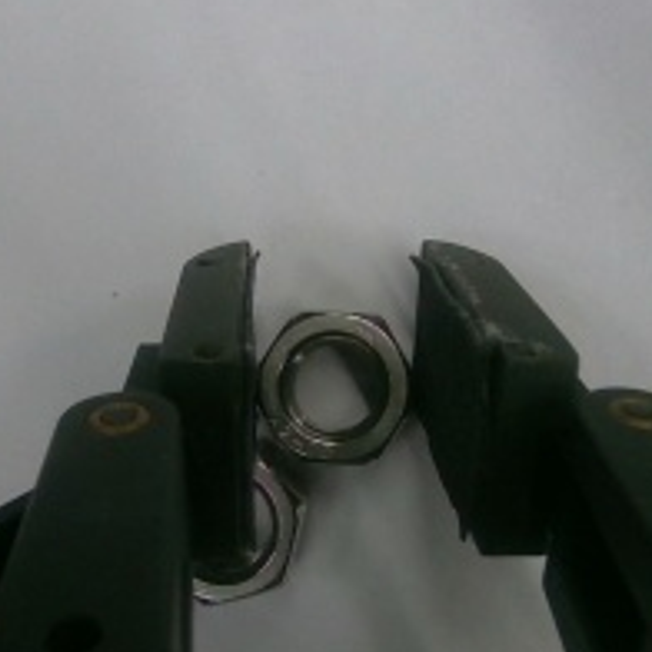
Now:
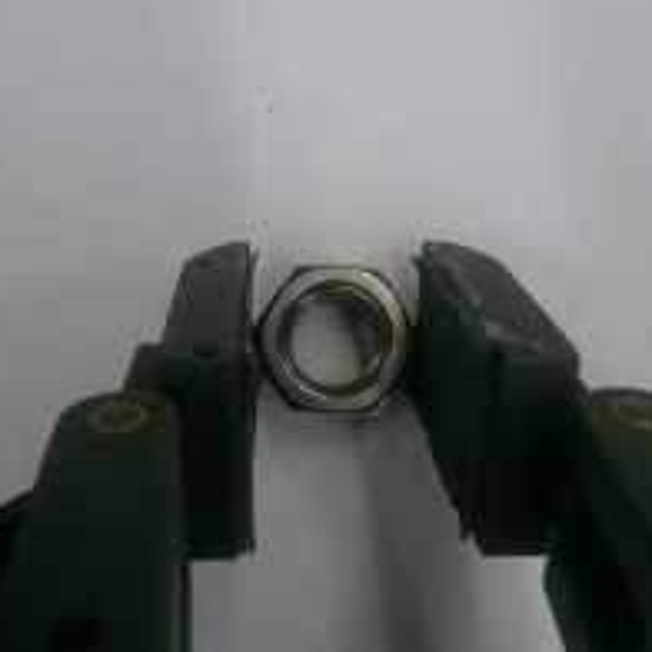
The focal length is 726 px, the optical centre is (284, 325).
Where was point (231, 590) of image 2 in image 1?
out of view
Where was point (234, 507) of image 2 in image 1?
on the gripper
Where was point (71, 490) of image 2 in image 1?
on the gripper
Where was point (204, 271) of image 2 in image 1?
on the gripper
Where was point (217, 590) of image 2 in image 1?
out of view
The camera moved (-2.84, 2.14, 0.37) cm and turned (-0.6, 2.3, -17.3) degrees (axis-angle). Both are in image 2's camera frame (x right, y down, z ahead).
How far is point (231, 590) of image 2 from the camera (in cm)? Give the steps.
Match in image 1: out of view, so can't triangulate
Estimated depth ≈ 10.7 cm
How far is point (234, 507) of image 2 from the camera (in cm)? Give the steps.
Match in image 1: it moves with the camera, so can't triangulate
Estimated depth ≈ 7.6 cm
